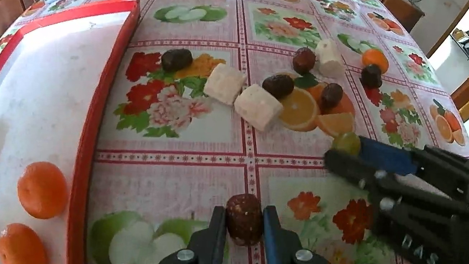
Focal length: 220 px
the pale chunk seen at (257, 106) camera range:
14 centimeters
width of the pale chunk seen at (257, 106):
3 centimeters
